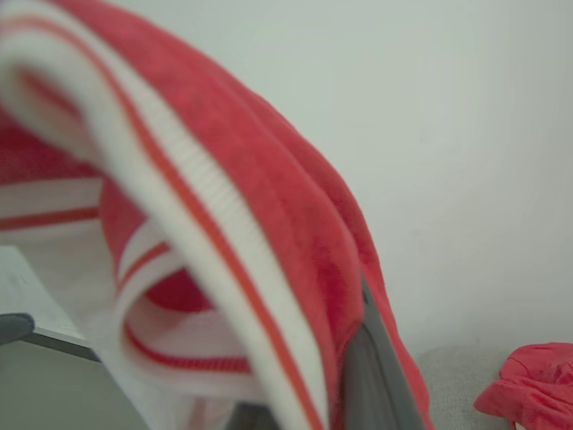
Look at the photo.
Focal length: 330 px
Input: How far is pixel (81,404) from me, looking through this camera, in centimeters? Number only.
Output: 73.0
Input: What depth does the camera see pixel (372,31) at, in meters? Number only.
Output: 0.442
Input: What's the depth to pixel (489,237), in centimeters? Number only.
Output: 45.5
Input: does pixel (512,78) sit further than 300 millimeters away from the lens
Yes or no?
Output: Yes
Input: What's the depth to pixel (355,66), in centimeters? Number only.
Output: 46.1
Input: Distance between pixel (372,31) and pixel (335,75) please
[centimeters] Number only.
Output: 7.6
